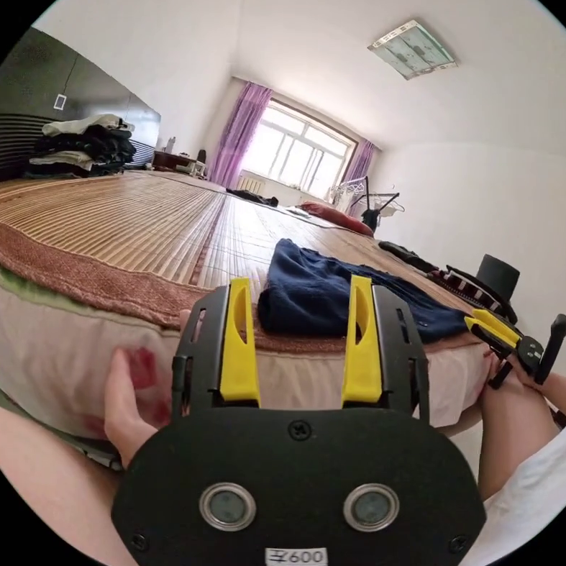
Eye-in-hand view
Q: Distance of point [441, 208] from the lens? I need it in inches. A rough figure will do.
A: approximately 116 inches
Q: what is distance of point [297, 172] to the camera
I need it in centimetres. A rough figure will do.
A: approximately 482 centimetres
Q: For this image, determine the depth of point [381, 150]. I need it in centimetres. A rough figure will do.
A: approximately 446 centimetres
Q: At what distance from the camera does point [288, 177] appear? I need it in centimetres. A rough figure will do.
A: approximately 486 centimetres
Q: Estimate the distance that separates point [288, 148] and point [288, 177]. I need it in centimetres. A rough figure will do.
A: approximately 75 centimetres
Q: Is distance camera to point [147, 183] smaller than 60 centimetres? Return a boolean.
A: false
